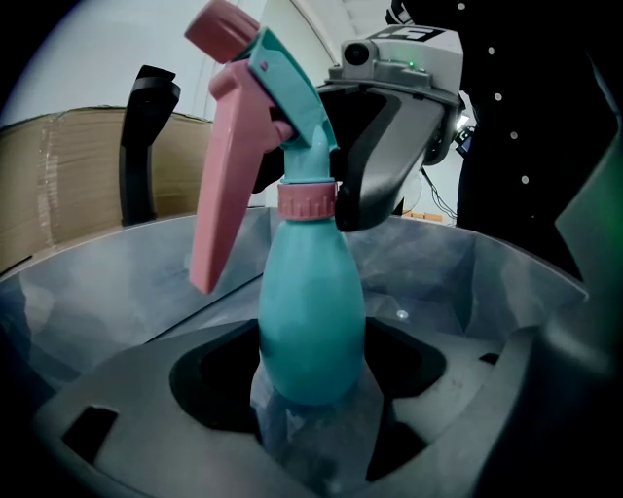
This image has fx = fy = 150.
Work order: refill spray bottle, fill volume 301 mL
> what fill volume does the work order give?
The work order gives a fill volume of 301 mL.
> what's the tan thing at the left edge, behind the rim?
looks like cardboard
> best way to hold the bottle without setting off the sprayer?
grip the body, avoid the trigger
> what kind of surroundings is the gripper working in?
It's working inside a rounded, shiny grey container, with a person in dark clothing standing nearby.
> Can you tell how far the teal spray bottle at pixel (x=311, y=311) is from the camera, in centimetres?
5.8
